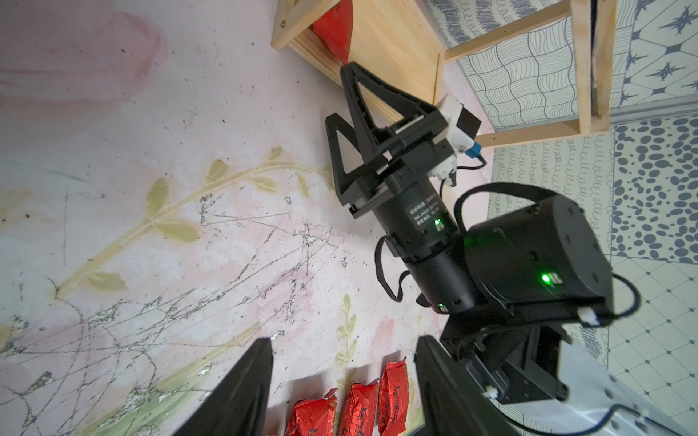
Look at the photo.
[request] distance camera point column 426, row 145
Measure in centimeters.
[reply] 17.9 centimeters
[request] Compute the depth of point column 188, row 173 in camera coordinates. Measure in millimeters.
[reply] 189 millimeters
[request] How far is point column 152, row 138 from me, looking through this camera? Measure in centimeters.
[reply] 17.3 centimeters
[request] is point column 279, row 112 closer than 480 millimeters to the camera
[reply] yes
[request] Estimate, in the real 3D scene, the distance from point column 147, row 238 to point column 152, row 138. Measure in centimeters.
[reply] 6.6 centimeters
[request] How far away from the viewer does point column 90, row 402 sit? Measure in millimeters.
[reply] 156 millimeters
